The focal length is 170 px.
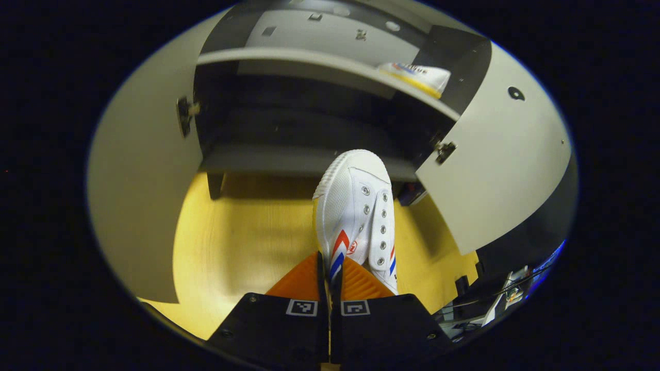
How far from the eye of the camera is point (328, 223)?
0.422 ft

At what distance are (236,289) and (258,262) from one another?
82mm

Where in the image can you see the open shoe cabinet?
(319, 62)

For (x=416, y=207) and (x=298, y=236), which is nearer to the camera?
(x=298, y=236)

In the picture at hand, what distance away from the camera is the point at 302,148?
0.323 metres

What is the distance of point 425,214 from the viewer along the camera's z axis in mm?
484

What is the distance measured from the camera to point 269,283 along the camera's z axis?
242mm

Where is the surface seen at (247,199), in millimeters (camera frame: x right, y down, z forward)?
(-185, 30, 339)

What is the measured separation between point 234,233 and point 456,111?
1.922 ft

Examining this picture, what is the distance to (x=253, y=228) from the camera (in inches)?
11.89

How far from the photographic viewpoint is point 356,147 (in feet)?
1.258

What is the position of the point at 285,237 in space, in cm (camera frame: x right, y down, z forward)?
(-9.0, 11.7, 31.4)

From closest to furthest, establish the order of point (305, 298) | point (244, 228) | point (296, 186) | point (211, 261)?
1. point (305, 298)
2. point (211, 261)
3. point (244, 228)
4. point (296, 186)

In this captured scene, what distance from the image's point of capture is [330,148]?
1.145 ft

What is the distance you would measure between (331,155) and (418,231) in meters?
0.358

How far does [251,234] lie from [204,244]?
106 millimetres

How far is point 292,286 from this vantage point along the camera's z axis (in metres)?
0.083

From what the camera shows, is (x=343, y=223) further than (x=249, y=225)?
No
